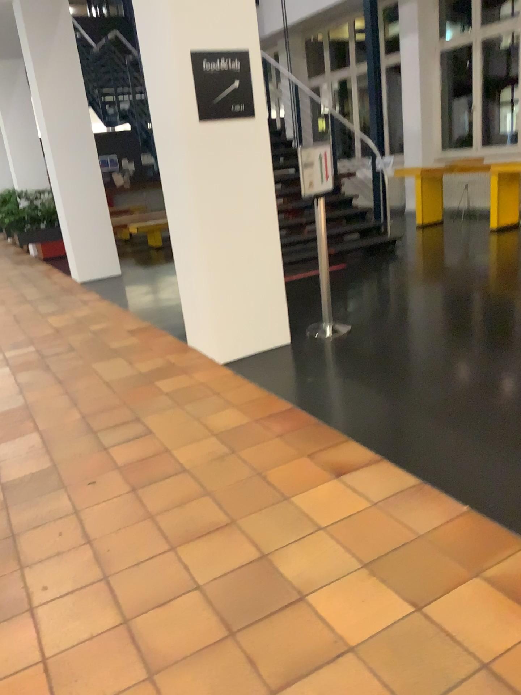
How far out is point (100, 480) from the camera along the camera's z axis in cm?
266

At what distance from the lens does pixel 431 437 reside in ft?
8.82

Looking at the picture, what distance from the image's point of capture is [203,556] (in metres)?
2.07

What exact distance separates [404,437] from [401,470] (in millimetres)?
296

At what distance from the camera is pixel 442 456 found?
251 centimetres

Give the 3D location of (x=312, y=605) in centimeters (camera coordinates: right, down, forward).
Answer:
(16, 83, 178)

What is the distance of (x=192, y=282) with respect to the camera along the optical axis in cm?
406

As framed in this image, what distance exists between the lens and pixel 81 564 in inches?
83.0

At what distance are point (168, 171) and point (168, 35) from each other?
2.59 feet

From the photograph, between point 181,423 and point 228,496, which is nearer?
point 228,496

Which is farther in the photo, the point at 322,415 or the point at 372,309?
the point at 372,309

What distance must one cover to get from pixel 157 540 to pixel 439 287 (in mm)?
3282

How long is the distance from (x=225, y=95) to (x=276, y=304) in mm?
1431

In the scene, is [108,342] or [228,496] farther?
[108,342]

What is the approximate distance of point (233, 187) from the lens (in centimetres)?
378

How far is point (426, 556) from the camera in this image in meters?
1.92

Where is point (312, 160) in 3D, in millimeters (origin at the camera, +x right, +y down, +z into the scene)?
(364, -1238, 3957)

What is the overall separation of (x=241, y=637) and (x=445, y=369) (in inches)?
84.2

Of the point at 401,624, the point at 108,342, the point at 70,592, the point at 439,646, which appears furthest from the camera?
the point at 108,342

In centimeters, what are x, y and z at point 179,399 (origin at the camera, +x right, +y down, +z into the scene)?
(-48, 36, 345)

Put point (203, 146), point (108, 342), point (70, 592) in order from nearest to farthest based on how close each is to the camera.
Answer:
point (70, 592)
point (203, 146)
point (108, 342)

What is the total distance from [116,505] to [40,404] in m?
1.44

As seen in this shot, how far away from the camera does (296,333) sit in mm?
4113
